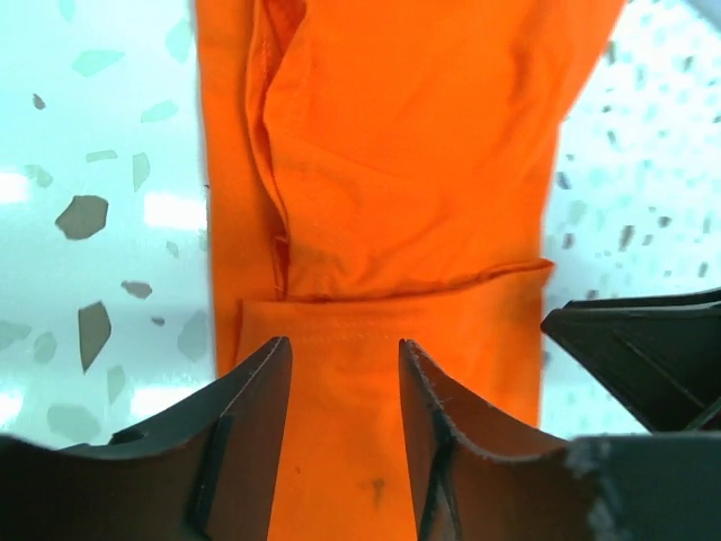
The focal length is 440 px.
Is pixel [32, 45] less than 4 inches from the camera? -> no
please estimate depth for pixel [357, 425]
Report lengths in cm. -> 20.8 centimeters or so.
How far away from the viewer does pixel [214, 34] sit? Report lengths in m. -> 0.177 meters.
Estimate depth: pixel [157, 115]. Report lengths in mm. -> Roughly 174 millimeters from the viewpoint.
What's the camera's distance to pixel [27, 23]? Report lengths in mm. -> Close to 151 millimeters.
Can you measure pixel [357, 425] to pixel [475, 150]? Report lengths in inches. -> Approximately 6.0 inches.
